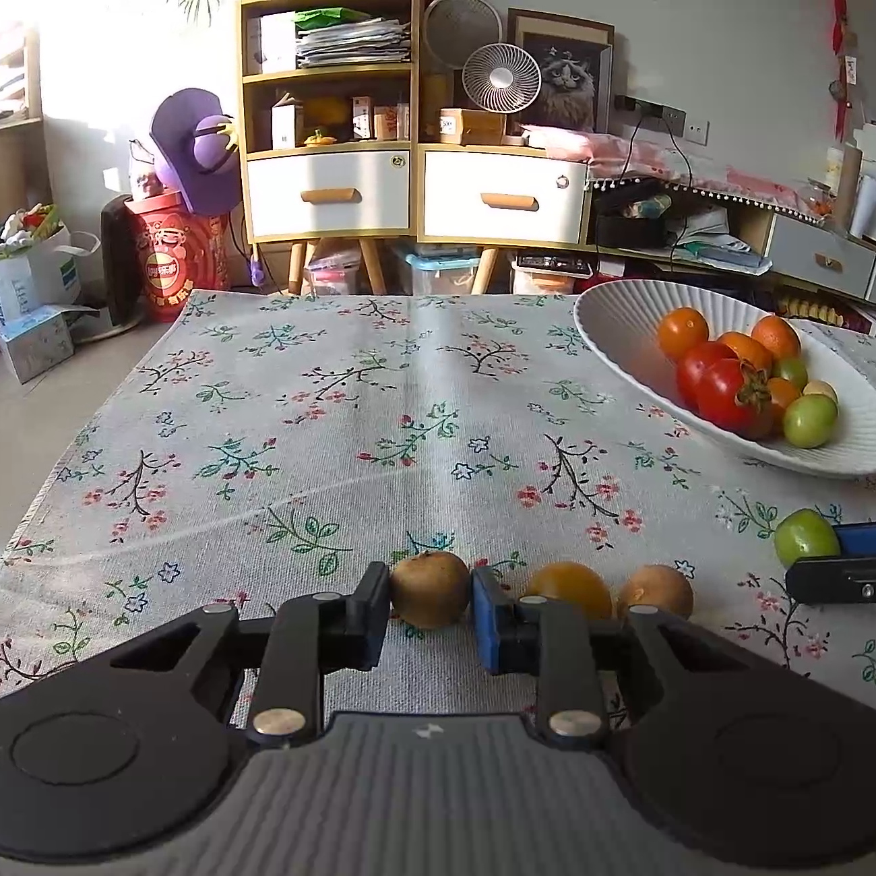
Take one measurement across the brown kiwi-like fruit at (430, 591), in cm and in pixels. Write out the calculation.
Actual span: about 2.3 cm
Edges: (430, 551), (430, 630)
Span in pixels = 630 - 551 = 79 px
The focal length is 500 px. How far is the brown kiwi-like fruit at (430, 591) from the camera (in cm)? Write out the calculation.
Depth = focal length * actual span / span in pixels = 500 * 2.3 / 79 = 14.6 cm
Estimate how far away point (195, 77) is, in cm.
91.1
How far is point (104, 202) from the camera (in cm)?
111.6
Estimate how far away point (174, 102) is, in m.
0.815
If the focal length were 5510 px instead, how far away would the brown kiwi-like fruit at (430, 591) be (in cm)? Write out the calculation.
Depth = focal length * actual span / span in pixels = 5510 * 2.3 / 79 = 160.4 cm
